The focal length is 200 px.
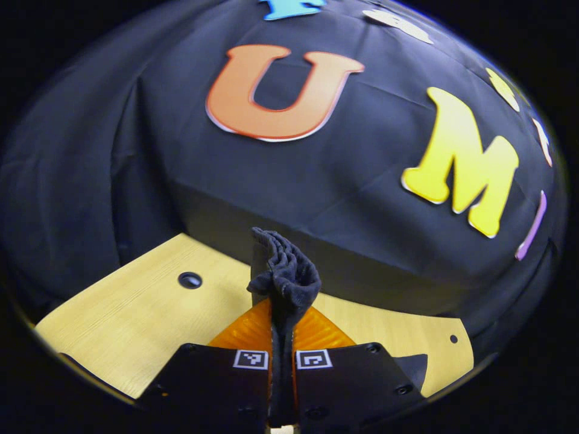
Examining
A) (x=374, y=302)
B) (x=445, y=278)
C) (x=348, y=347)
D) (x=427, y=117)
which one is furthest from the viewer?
(x=374, y=302)

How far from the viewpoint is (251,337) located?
0.266ft

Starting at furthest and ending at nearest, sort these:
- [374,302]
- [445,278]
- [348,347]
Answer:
1. [374,302]
2. [445,278]
3. [348,347]

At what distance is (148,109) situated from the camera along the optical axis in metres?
0.298

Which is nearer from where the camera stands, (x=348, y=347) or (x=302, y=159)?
(x=348, y=347)

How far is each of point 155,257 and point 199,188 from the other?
22.1 cm

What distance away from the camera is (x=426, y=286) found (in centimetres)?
37.1

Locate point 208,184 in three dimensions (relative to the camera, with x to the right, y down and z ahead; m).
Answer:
(-0.168, -0.079, 0.375)

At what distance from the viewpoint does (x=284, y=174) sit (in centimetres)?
34.3

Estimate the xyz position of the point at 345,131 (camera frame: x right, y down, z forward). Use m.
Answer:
(0.098, -0.170, 0.298)

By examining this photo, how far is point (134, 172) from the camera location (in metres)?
0.370

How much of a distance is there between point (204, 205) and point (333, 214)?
0.276m

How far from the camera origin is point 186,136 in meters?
0.341

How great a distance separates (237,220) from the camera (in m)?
0.398

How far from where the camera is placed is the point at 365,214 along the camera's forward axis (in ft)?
1.125

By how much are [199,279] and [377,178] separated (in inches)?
16.93

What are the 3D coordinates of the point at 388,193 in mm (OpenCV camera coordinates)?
(182, -51, 319)

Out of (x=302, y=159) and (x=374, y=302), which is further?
(x=374, y=302)

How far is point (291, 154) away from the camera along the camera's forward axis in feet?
1.076

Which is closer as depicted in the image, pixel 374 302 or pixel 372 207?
pixel 372 207

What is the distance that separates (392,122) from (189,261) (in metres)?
0.555

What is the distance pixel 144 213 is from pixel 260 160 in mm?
377

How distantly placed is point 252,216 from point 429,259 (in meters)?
0.409
